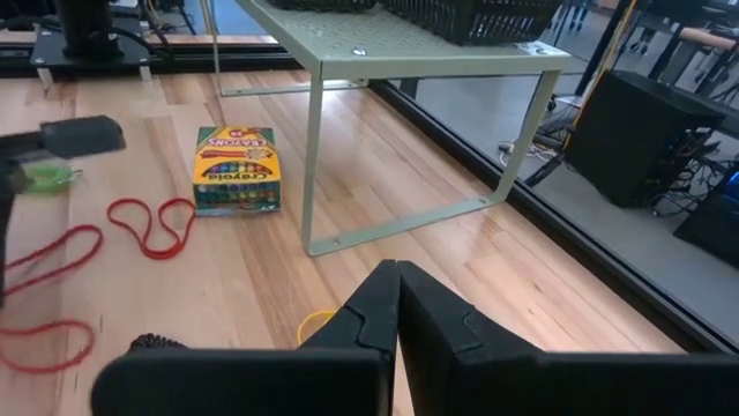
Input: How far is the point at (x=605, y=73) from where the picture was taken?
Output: 201.9 centimeters
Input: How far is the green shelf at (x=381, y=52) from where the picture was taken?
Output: 23.7 centimeters
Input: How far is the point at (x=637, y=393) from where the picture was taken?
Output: 3.4 centimeters
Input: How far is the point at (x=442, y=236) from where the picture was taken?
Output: 34.4 centimeters
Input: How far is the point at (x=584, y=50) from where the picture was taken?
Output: 428.6 centimeters
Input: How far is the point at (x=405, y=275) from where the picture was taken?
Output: 9.3 centimeters
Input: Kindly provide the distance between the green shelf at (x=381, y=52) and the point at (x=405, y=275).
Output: 18.5 centimeters
